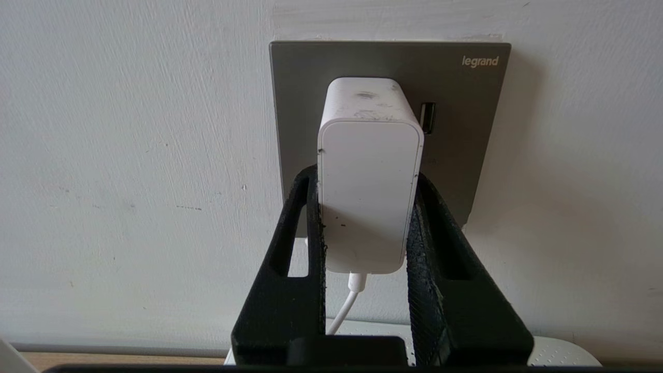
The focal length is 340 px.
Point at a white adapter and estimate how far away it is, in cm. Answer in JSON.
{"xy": [369, 176], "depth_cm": 10.2}
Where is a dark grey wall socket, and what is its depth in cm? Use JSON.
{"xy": [466, 104], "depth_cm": 13.1}
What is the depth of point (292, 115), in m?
0.137
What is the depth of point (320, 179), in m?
0.103
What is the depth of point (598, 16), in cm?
12.1
